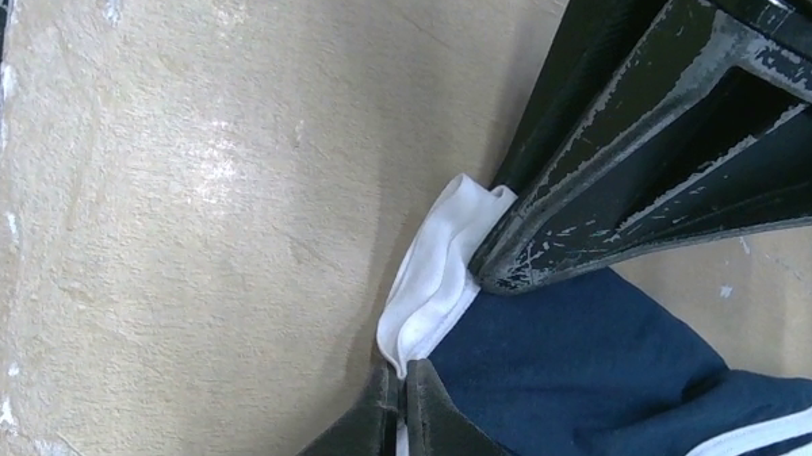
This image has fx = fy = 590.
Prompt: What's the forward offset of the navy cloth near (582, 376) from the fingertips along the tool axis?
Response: 1.3 centimetres

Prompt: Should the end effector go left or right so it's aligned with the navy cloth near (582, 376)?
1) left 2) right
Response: 2

